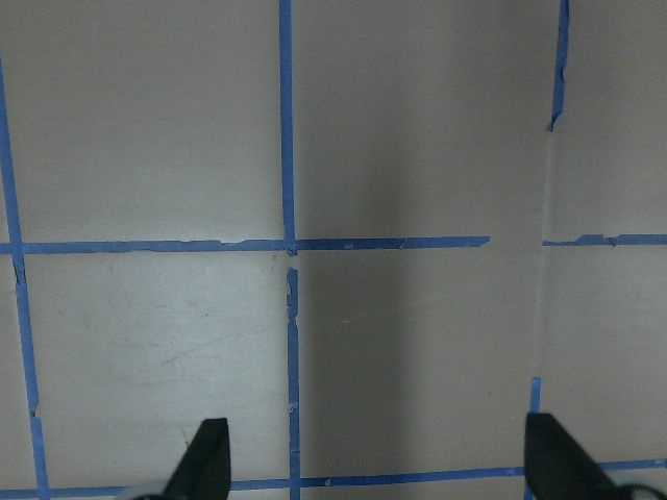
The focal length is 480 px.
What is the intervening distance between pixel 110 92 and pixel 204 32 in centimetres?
9.4

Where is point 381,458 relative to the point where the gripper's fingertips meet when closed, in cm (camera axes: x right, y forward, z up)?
(3.3, 32.4, -15.0)

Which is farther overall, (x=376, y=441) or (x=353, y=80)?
(x=376, y=441)

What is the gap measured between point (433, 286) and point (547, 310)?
0.117 meters

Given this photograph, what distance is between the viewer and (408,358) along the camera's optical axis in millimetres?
469

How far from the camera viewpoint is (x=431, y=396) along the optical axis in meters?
0.477

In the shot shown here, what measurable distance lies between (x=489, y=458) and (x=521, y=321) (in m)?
0.148

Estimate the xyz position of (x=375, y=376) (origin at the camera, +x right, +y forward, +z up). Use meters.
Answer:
(0.038, 0.469, -0.121)

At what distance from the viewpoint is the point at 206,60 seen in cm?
41.1

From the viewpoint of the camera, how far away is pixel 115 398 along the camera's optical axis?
17.90 inches

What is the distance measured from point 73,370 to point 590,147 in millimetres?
521

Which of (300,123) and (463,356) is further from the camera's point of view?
(463,356)

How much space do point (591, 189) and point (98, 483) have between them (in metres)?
0.550

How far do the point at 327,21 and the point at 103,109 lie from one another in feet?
0.674

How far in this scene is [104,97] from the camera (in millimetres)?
410

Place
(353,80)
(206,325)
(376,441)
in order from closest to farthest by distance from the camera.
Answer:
(353,80) → (206,325) → (376,441)

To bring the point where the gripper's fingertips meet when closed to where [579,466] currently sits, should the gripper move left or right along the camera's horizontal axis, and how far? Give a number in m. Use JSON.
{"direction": "right", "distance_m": 0.045}

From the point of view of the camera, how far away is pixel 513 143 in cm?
44.1

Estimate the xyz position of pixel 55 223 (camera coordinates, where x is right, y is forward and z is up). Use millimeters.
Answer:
(-247, 425, 25)

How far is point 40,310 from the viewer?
43.6 cm

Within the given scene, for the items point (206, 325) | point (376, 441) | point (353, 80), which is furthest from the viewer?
point (376, 441)

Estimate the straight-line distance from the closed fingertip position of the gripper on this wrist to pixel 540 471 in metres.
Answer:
0.052

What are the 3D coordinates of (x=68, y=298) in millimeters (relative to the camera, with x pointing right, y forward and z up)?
(-242, 436, -42)

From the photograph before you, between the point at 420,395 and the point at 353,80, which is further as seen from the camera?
the point at 420,395

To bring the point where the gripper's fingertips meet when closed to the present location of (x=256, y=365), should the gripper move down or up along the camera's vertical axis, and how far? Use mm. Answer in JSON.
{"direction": "down", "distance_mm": 50}

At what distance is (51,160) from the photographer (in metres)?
0.416

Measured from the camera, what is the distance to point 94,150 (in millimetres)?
417
